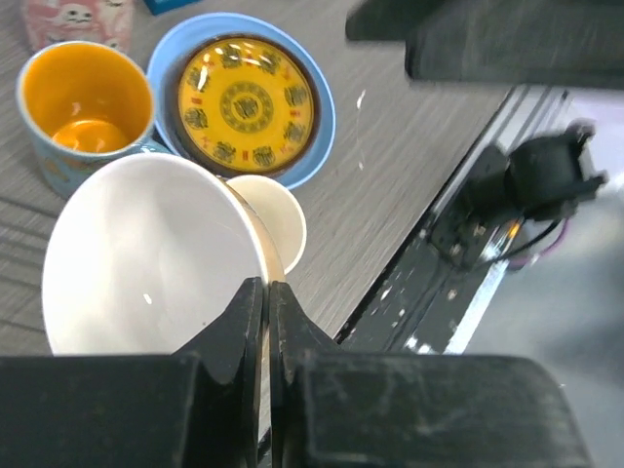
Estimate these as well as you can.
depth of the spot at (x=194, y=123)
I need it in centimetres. Its depth is about 40.2 cm.
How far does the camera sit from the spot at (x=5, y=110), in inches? I'd estimate 13.3 in.
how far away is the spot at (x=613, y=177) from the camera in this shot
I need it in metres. The camera is 0.710 m from the spot at (x=613, y=177).
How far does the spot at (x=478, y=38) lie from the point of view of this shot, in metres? It's 0.109 m away.
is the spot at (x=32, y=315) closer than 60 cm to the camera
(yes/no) yes
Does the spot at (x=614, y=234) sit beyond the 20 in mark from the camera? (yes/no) yes
